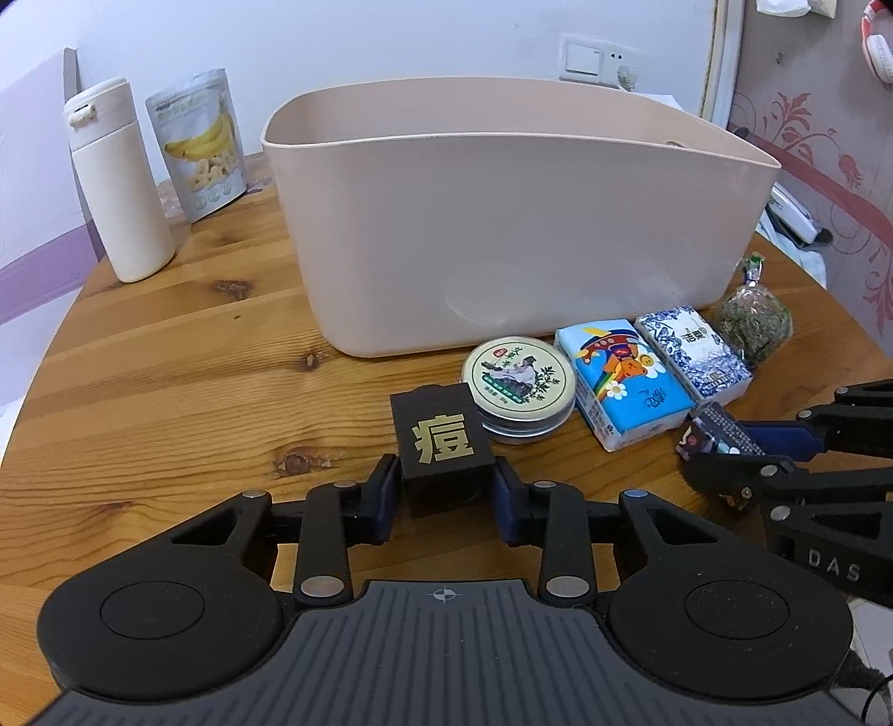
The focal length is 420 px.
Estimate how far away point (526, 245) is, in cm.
16.8
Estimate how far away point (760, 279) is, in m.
0.292
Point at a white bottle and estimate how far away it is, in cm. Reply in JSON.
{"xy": [125, 215], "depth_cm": 24.8}
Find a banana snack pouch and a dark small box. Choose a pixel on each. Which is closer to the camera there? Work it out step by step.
Banana snack pouch: pixel (193, 119), depth ≈ 31.4 cm
Dark small box: pixel (441, 437), depth ≈ 14.0 cm
Compare the depths: 14.0 < 31.4
Closer: dark small box
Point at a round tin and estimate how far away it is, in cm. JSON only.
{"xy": [519, 381], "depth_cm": 18.1}
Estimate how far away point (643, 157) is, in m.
0.141
